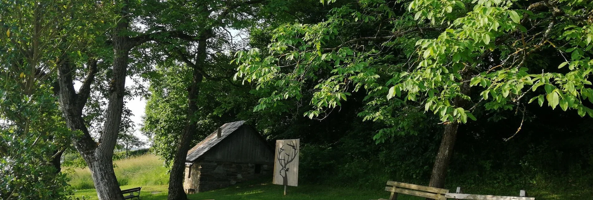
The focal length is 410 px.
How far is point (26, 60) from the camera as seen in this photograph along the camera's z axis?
556cm

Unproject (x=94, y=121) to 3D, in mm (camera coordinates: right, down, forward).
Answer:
(-7244, 789, 14563)

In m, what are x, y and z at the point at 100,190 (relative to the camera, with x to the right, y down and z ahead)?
(-4.75, 2.20, 9.84)

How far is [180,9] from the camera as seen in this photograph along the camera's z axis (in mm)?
10696

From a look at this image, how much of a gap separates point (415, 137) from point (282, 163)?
15.0 ft

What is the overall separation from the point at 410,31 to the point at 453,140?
2.68m

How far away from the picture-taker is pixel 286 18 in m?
12.7

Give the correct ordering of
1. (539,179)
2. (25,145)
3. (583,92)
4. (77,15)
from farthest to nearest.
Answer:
1. (539,179)
2. (77,15)
3. (25,145)
4. (583,92)

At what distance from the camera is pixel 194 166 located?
788 inches

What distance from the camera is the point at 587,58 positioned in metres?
4.83

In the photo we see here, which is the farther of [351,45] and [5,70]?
[351,45]

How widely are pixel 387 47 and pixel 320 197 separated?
17.7 ft

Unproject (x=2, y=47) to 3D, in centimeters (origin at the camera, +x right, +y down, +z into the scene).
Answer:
(-374, -67, 516)

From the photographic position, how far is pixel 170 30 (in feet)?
35.8

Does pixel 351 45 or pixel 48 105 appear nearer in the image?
pixel 48 105

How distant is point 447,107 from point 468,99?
1158 mm

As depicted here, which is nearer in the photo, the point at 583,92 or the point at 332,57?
the point at 583,92

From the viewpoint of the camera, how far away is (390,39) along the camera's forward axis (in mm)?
8633

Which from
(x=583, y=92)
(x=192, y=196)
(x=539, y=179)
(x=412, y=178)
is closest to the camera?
(x=583, y=92)

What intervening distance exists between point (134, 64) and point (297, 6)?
5.31 metres

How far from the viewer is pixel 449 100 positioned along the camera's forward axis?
636 cm

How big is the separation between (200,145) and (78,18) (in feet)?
51.4

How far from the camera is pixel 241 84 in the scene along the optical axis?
1323 centimetres
